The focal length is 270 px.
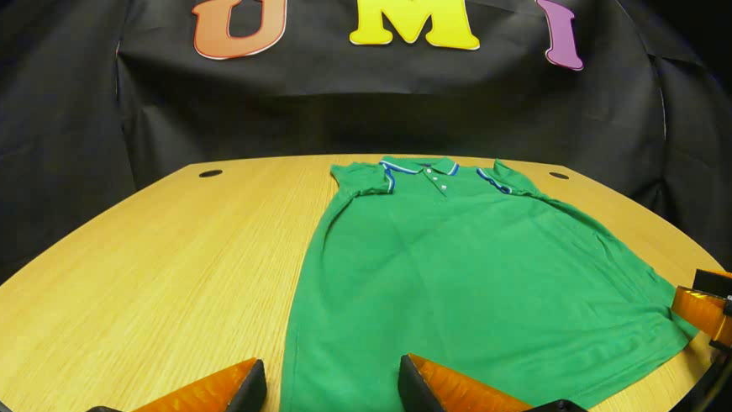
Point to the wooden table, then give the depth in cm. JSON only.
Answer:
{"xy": [155, 289], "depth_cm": 19.5}

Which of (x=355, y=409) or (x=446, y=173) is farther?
(x=446, y=173)

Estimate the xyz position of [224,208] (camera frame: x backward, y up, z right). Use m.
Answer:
(-0.375, -0.002, -0.217)

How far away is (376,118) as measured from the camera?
70.6 cm

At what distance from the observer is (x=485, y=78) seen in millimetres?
657

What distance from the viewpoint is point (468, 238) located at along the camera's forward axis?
0.30 m

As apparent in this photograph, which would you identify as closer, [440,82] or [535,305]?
[535,305]

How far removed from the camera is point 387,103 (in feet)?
2.26

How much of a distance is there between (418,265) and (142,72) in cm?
101.6

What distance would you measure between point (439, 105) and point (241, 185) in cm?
56.5

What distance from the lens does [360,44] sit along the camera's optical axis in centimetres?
61.2

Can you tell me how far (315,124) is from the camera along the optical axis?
709 mm

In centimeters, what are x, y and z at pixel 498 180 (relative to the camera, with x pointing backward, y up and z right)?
(-48.1, 6.0, 26.0)

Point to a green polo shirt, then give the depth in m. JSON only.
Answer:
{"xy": [466, 289], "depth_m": 0.219}

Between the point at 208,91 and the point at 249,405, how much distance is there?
0.86 meters

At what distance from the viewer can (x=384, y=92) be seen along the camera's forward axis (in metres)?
0.67

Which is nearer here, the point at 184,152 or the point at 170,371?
the point at 170,371

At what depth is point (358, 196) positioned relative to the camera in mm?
404

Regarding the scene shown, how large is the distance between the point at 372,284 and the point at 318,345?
8.1cm
